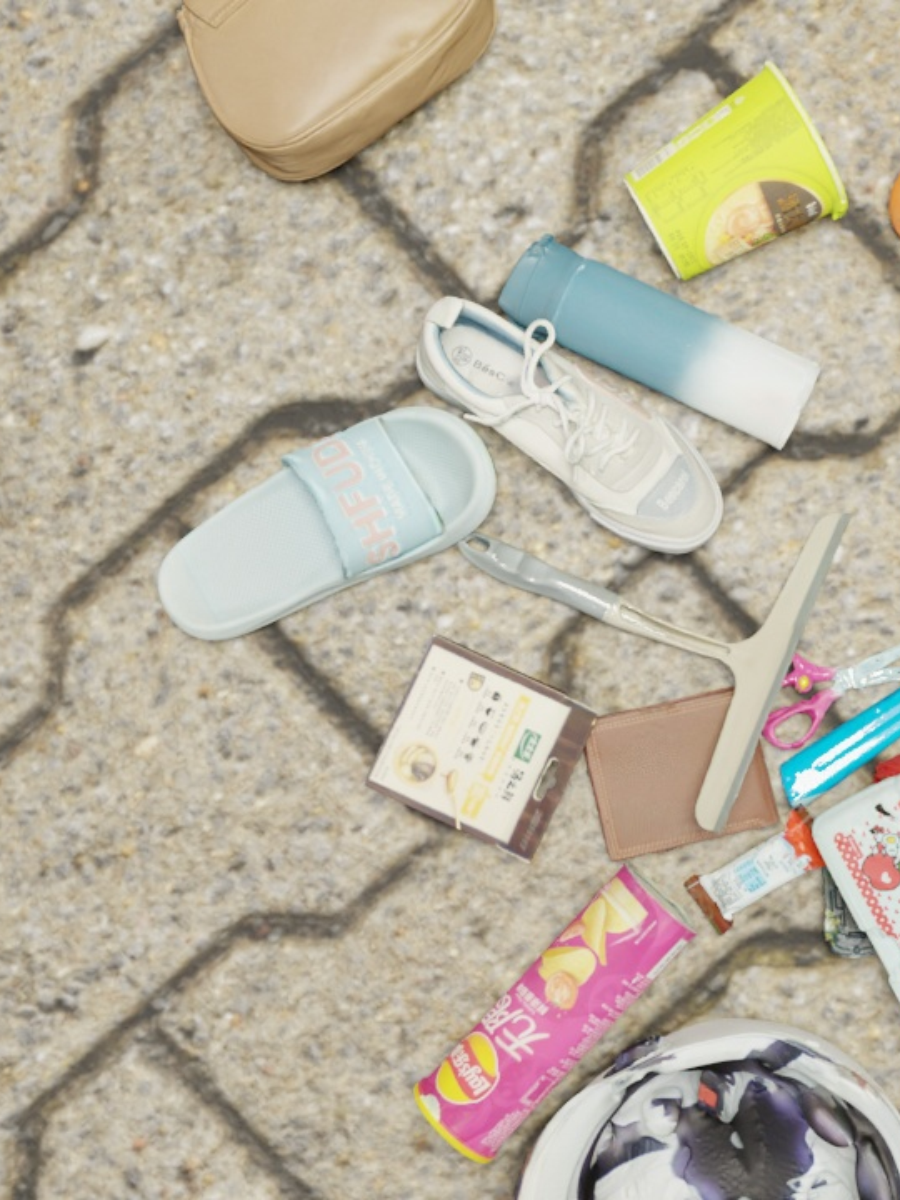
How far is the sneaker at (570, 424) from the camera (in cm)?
101.7
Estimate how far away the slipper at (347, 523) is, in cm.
102.4
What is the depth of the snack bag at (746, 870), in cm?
104.6
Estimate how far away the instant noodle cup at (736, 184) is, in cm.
102.4
